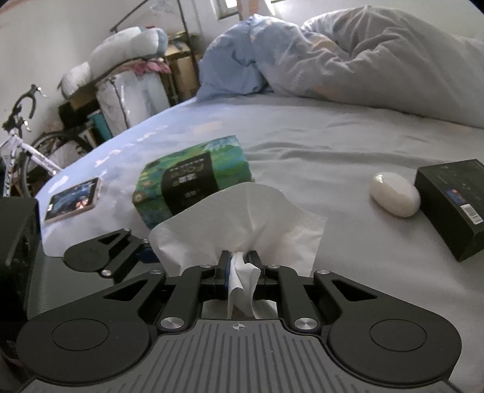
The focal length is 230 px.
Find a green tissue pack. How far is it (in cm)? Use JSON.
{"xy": [177, 180], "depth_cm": 22.2}
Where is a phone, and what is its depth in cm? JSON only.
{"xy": [79, 198], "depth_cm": 35.5}
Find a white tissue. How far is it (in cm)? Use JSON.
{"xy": [244, 217], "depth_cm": 14.2}
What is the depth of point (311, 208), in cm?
21.8
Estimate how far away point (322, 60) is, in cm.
45.1
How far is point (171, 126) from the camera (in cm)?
63.6
